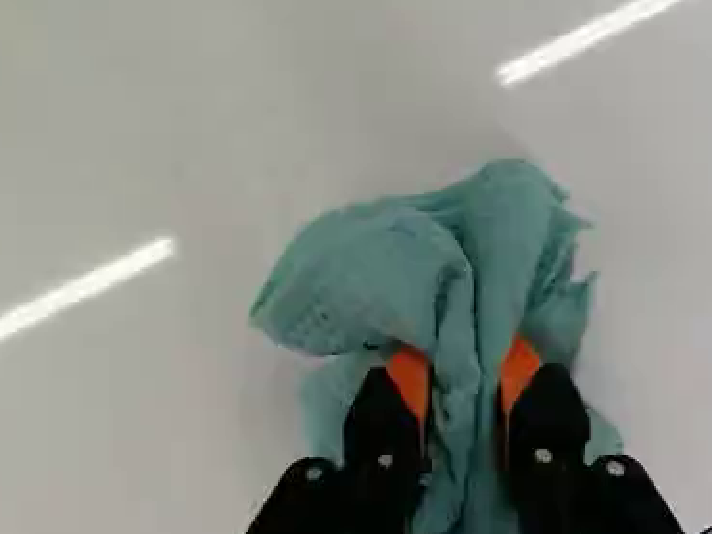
In the real scene, the green towel located at (503,244) and the surface at (641,158) are separated by 7.2 in, point to point.
The camera is separated from the surface at (208,375) by 11.5 in.
Given the surface at (664,292) and the green towel located at (503,244), the farther one from the lens is the surface at (664,292).
The actual distance between the surface at (664,292) and the surface at (292,0) is close to 11.4 in.
In the depth comparison of the surface at (292,0) and the surface at (553,519), the closer one is the surface at (553,519).
From the viewpoint of this photo, the surface at (641,158) is 9.6 in away.
